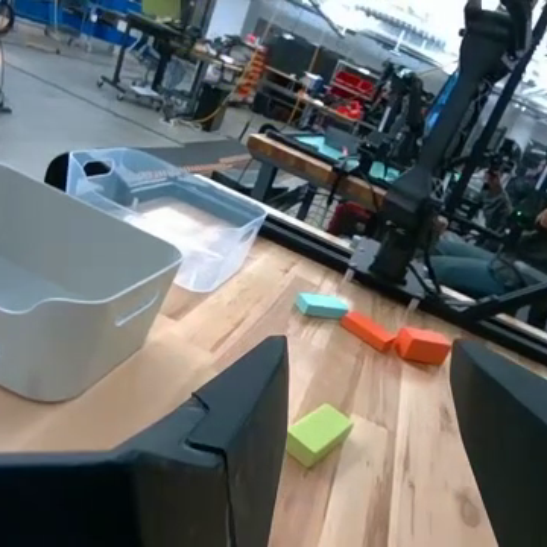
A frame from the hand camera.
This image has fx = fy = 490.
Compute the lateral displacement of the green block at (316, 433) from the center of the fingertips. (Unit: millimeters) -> 27 left
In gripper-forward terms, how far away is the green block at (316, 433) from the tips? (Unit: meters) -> 0.200
